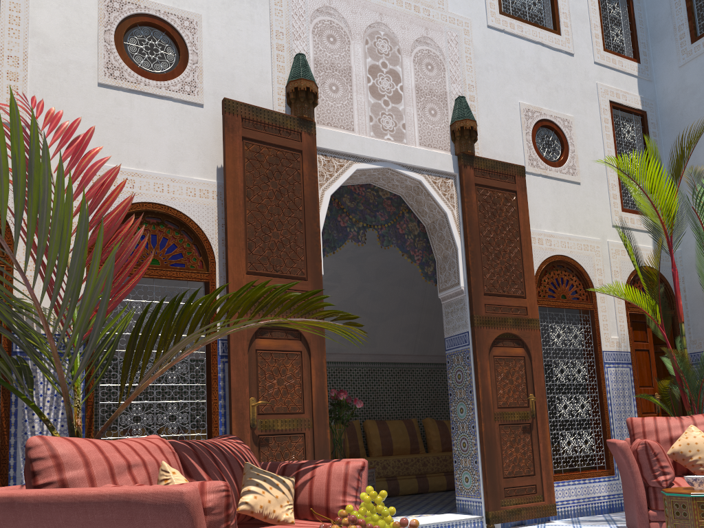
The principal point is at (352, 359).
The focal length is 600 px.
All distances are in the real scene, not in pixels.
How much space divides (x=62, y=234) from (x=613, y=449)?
295cm

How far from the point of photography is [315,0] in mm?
3824

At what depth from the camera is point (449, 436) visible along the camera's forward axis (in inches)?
248

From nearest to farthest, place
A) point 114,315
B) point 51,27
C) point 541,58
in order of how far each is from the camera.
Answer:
point 51,27
point 541,58
point 114,315

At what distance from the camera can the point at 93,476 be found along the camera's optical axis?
5.22 feet

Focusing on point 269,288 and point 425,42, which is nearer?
point 269,288

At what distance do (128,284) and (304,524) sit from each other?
1.08m

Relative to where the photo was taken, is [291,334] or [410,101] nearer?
[291,334]

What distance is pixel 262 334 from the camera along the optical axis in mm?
3263

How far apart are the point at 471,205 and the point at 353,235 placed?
0.83 metres

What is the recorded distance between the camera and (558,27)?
487 cm

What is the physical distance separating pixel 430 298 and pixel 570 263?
7.66 feet

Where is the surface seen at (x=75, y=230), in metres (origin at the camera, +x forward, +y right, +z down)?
(2.18, -1.00, -0.46)

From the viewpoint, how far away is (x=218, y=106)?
3.42 metres

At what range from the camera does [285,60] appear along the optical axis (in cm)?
366

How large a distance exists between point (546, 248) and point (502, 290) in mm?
625

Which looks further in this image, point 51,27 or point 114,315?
point 114,315

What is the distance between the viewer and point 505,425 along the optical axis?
13.0 ft

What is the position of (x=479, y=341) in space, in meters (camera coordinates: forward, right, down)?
(3.96, 0.84, -0.12)

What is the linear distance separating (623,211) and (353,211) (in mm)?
2389

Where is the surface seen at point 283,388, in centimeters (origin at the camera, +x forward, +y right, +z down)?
(329, -37, 16)

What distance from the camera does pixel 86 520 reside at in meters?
1.35

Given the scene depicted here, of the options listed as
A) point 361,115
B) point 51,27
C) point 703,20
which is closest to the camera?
point 51,27
